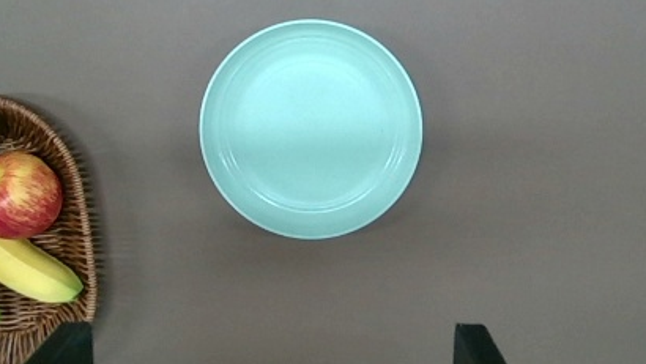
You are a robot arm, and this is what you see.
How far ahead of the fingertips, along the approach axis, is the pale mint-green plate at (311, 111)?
I'd say 39.8 cm.
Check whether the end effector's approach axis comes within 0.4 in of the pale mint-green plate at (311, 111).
no
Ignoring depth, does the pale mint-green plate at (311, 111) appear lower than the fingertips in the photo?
No.
